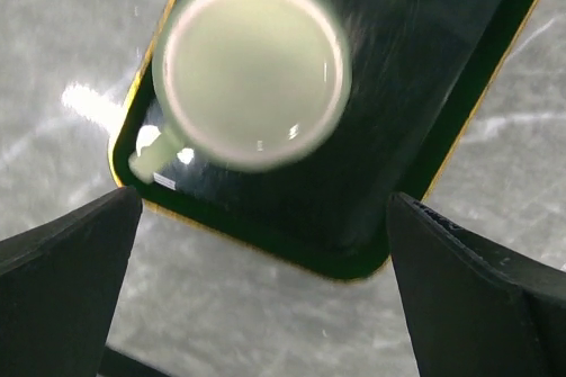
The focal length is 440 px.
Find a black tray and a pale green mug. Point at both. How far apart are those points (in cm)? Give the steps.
Black tray: pixel (393, 122), depth ≈ 27.5 cm
Pale green mug: pixel (252, 71), depth ≈ 17.3 cm
Offset in the image plane ≈ 8.3 cm
Depth offset = 27.5 - 17.3 = 10.2 cm
Distance = sqrt(offset in the image plane^2 + depth offset^2) = sqrt(8.3^2 + 10.2^2) = 13.2 cm
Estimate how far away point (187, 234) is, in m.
0.28
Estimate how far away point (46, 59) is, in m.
0.25
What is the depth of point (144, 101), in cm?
25.2
